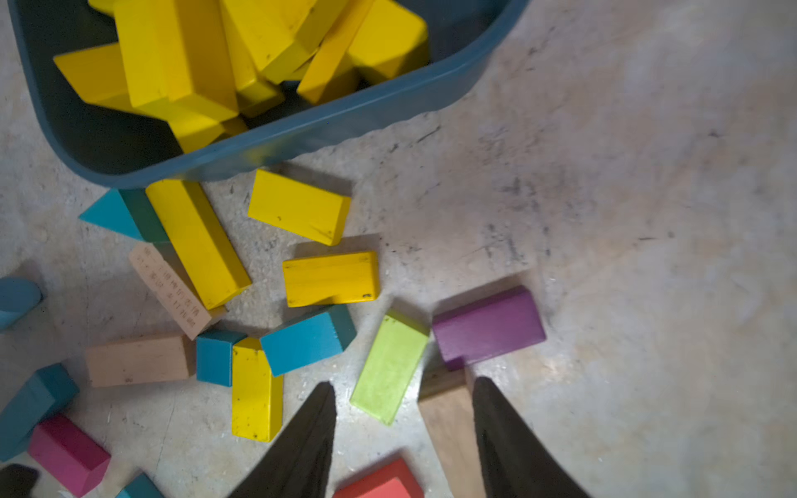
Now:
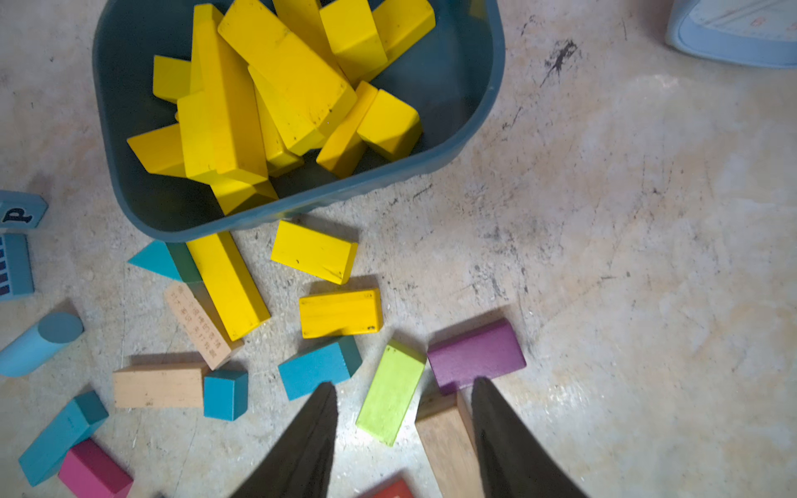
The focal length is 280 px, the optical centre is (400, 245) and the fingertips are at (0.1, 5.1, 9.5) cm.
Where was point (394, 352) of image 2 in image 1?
[393, 323]
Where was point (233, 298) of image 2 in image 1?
[207, 261]
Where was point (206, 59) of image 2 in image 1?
out of view
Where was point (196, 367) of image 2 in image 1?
[176, 337]
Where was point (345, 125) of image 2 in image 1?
[333, 42]
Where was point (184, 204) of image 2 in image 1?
[139, 149]
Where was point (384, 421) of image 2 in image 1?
[381, 398]
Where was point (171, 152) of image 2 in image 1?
[113, 77]
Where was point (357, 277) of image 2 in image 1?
[350, 238]
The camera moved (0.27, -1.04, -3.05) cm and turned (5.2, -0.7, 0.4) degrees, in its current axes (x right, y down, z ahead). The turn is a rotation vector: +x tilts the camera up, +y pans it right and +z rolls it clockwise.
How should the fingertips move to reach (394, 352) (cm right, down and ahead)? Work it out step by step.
Match in image 1: (393, 323)
Lens distortion: small
Corrected for the turn = (393, 323) rotated by (-5.2, 0.7, -0.4) degrees = (397, 351)
Parallax in x = 397 - 394 = 3 px, too small to triangulate
Depth by eye ~ 19.4 cm
Right of the camera ~ -0.4 cm
Down from the camera ~ 6.9 cm
From the fingertips = (right, down, depth) - fingertips = (-0.4, 6.9, 19.4) - (0.1, 5.1, 9.5) = (-0.5, 1.8, 9.9) cm
Between the fingers? no
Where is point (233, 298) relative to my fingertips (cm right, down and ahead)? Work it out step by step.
Match in image 1: (207, 261)
Lens distortion: small
Corrected for the turn = (207, 261) rotated by (-5.2, 0.7, -0.4) degrees = (210, 288)
Parallax in x = 210 - 233 = -23 px
Pixels from centre = 210 - 400 = -190 px
Depth = (focal length * move right - pixels from centre * move ahead) / parallax = (280 * 0.27 - (-190) * (-3.05)) / (-23) = (75.6 - 579.5) / (-23) = -503.9 / (-23) = 21.9 cm
Right of the camera ~ -13.1 cm
Down from the camera ~ 3.9 cm
From the fingertips = (right, down, depth) - fingertips = (-13.1, 3.9, 21.9) - (0.1, 5.1, 9.5) = (-13.2, -1.2, 12.4) cm
Between the fingers? no
